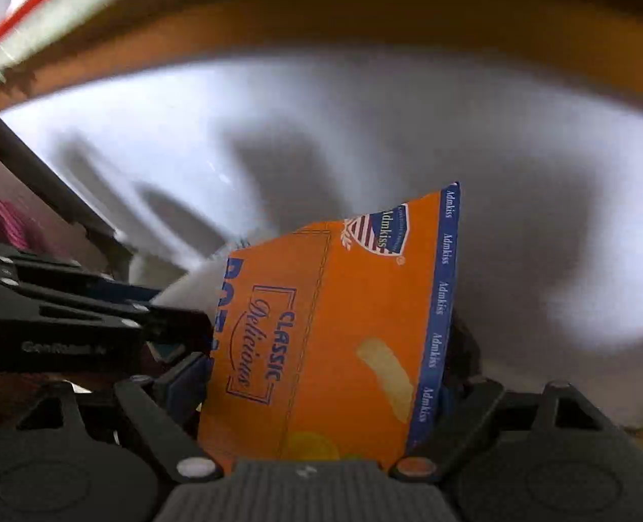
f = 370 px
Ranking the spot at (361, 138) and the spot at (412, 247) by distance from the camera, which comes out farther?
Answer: spot at (361, 138)
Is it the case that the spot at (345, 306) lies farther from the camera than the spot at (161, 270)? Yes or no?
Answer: no
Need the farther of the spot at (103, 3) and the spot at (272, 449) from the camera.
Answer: spot at (103, 3)
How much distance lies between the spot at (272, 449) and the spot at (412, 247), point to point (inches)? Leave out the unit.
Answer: 3.1
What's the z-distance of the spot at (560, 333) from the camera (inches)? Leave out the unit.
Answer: 12.3
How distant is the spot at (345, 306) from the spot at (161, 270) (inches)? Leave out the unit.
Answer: 33.3
